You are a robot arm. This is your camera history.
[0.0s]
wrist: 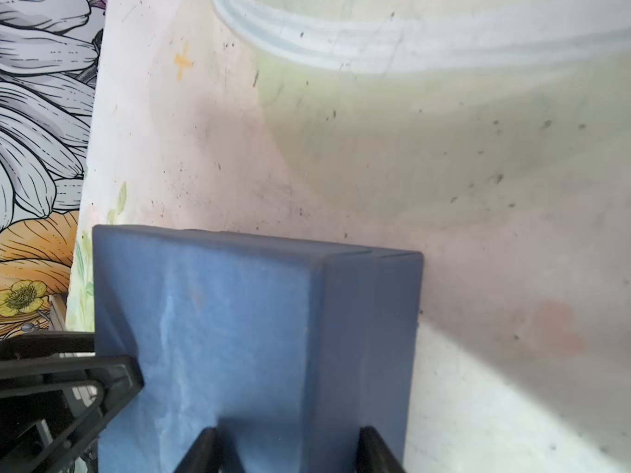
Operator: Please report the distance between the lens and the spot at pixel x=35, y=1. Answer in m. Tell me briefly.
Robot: Somewhere near 0.301 m.
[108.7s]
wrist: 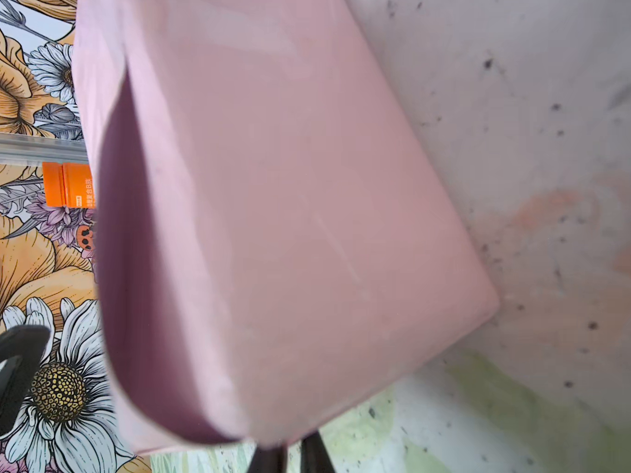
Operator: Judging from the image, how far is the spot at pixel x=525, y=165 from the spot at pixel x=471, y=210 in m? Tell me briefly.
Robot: Roughly 0.016 m in a straight line.
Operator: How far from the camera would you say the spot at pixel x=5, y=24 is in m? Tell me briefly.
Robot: Around 0.418 m.
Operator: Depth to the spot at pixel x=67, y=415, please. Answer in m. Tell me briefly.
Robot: Approximately 0.502 m.
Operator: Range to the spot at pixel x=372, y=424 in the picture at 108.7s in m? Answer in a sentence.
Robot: The camera is 0.121 m from the spot at pixel x=372, y=424 in the picture at 108.7s.
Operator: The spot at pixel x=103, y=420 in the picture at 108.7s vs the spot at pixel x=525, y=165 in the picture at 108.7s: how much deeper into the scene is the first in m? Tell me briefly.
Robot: About 0.444 m.
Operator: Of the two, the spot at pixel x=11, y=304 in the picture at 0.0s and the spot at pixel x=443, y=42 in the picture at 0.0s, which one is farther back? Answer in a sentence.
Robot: The spot at pixel x=11, y=304 in the picture at 0.0s is the more distant one.
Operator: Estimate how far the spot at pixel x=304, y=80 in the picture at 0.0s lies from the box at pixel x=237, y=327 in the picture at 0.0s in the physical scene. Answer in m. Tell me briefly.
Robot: Looks like 0.124 m.
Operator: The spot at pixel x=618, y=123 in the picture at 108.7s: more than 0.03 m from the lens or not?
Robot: Yes.
